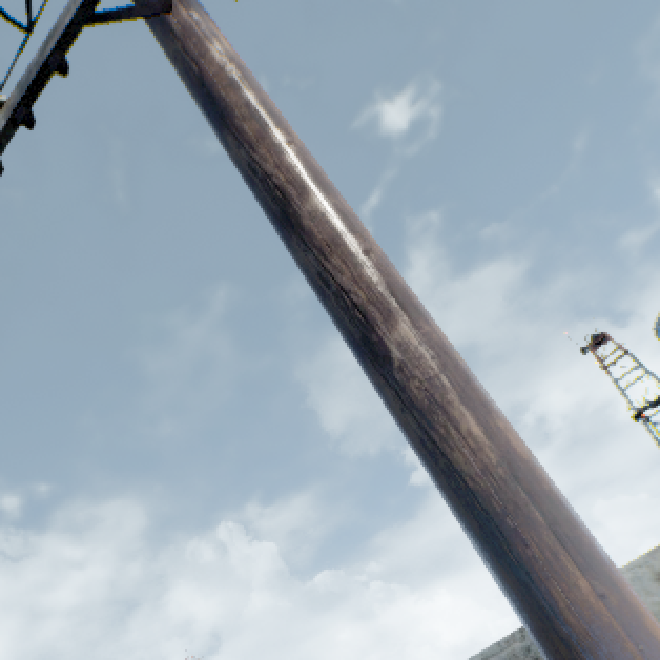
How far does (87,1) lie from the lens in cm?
299

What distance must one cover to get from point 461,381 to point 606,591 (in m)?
0.53

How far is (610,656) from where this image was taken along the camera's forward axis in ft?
3.72

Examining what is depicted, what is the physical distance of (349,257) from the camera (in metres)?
1.78

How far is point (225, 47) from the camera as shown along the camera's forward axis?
2.47m

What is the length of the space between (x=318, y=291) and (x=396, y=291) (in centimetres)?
23

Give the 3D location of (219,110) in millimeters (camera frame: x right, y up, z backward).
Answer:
(-363, 676, -2283)

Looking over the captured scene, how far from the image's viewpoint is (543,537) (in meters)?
1.28

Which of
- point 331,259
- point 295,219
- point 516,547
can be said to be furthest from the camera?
point 295,219

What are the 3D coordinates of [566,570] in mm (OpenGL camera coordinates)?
(439, -455, -1232)

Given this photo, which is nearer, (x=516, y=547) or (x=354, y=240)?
(x=516, y=547)

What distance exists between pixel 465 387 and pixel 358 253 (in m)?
0.48

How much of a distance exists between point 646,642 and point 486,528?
1.11ft

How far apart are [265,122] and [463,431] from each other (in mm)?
1200

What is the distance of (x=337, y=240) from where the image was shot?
1.83 meters

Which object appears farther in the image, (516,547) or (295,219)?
(295,219)

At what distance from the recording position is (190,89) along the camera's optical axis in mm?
2474

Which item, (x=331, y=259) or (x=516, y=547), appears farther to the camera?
(x=331, y=259)

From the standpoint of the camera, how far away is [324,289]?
180 cm

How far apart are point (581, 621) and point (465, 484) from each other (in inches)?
13.4

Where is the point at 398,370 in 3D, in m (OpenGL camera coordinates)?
(0.15, -0.11, -1.58)

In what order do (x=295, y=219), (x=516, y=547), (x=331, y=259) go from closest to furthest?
(x=516, y=547) < (x=331, y=259) < (x=295, y=219)

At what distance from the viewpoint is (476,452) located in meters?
1.41
